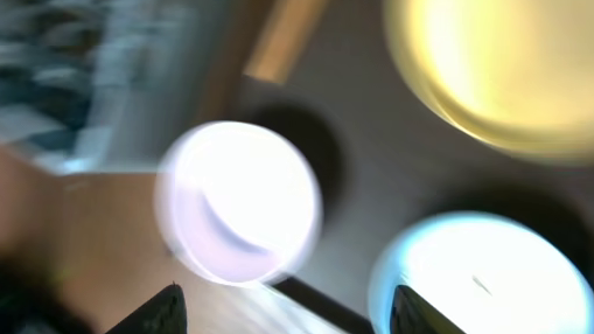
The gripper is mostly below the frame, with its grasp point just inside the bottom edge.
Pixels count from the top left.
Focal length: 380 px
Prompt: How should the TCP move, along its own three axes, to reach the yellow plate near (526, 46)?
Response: 0.158 m right, 0.048 m up, 0.189 m forward

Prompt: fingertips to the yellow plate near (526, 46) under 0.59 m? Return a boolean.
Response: true

